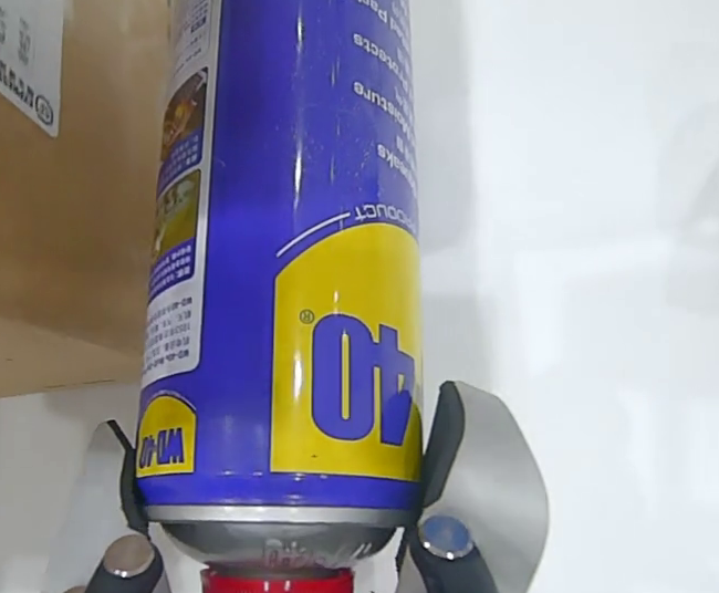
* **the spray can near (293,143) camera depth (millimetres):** 106
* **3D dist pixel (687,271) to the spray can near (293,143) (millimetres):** 141
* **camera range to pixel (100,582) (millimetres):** 74
